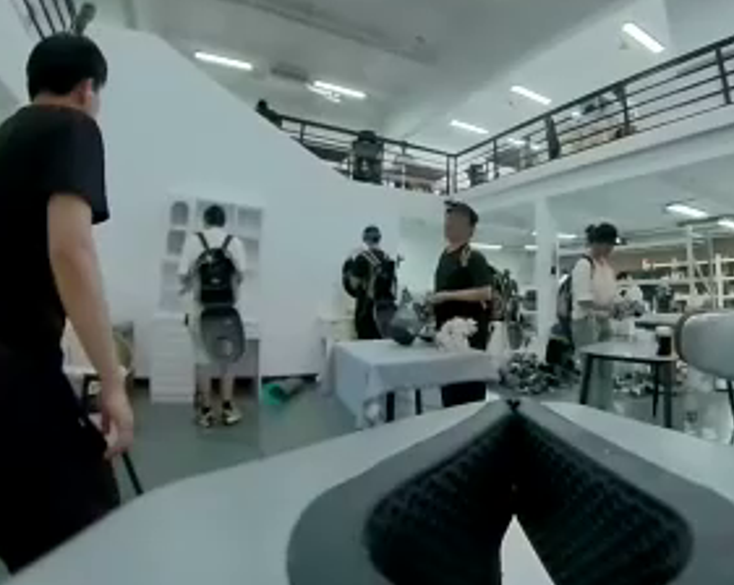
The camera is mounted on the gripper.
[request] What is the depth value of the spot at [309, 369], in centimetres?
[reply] Approx. 503.1 centimetres.
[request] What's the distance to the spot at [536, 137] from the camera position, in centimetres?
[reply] Approx. 600.6 centimetres.
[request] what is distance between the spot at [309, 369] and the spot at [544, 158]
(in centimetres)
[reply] Approx. 479.7 centimetres.
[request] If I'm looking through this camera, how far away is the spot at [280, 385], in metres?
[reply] Approx. 4.384 metres.
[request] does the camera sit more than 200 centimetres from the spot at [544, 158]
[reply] Yes.
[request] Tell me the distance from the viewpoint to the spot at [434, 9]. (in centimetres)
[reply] Approx. 606.8 centimetres.
